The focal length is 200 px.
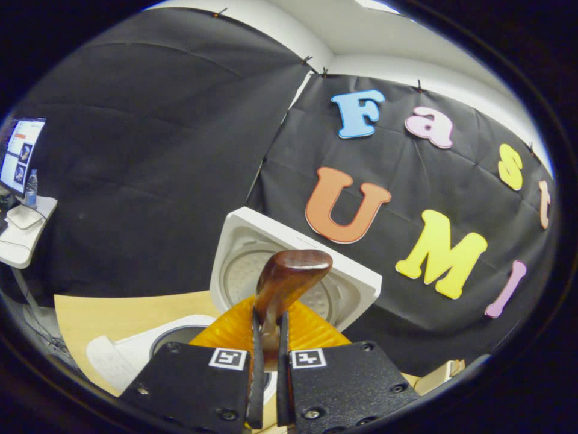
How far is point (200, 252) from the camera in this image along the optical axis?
0.874 m

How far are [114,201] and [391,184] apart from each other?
4.111 ft

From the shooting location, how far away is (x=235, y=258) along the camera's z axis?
0.229m

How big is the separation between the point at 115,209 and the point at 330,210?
1.018 meters

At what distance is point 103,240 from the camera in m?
0.644

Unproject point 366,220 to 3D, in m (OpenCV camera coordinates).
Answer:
(0.298, 0.013, 0.704)

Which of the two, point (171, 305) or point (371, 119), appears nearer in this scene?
point (171, 305)

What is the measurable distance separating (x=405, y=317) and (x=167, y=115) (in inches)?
54.77

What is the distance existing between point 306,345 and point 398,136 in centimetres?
90.5

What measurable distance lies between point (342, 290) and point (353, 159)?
27.39 inches

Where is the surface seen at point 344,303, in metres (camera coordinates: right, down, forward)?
(0.066, 0.111, 0.197)

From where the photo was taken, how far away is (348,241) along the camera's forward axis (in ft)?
2.348

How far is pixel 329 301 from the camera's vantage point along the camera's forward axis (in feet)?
0.663

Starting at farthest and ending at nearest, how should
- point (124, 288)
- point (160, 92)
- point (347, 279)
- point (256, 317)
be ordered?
point (124, 288) → point (160, 92) → point (347, 279) → point (256, 317)

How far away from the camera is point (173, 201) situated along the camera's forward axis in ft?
2.842

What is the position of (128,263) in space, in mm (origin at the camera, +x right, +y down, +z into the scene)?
(-902, 302, 795)

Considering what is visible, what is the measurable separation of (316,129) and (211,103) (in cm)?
53.1

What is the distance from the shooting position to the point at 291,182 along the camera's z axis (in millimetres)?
821

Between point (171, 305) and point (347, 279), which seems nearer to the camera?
point (347, 279)

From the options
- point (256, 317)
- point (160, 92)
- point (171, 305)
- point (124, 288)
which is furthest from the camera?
point (124, 288)

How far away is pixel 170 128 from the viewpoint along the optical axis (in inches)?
27.65

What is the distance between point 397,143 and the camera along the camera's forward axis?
68.6 centimetres

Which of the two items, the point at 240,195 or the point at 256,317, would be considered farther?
the point at 240,195
